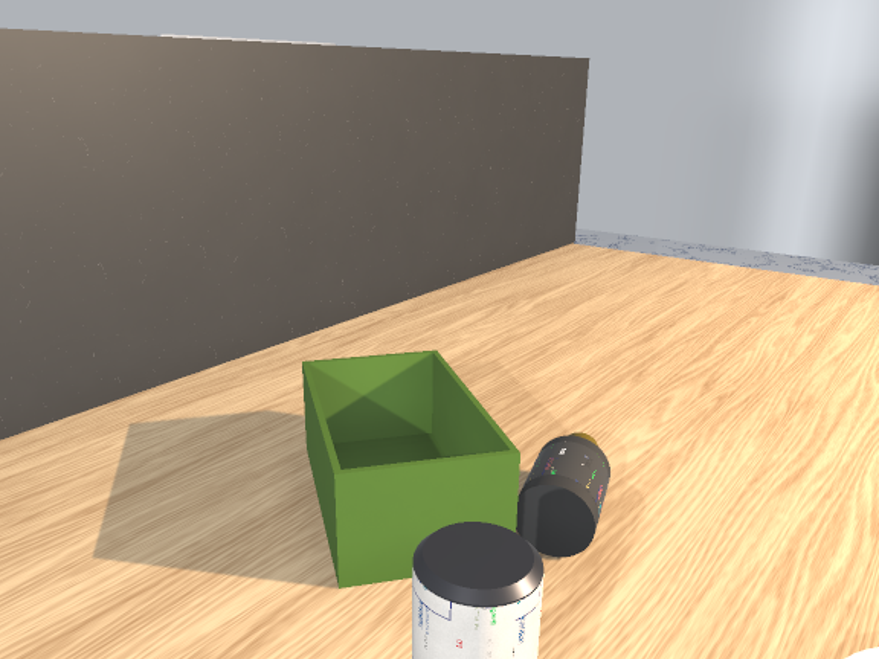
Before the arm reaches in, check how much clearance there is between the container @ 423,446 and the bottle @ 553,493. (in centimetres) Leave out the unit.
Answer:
0.5
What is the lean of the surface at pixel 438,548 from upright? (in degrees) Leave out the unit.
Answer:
90
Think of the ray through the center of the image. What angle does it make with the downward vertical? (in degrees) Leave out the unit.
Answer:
72
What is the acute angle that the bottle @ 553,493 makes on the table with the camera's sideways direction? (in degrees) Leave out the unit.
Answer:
71
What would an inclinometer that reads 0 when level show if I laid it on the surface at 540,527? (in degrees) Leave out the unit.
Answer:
90
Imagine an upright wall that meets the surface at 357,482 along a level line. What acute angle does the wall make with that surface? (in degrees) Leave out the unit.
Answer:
0
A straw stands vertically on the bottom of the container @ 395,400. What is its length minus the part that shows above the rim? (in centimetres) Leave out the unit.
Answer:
8.1
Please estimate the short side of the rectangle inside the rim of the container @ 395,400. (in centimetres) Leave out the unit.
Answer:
11.3
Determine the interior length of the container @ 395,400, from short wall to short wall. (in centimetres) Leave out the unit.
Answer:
19.2
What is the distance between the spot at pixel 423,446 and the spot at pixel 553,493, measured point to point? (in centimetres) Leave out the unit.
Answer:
18.2
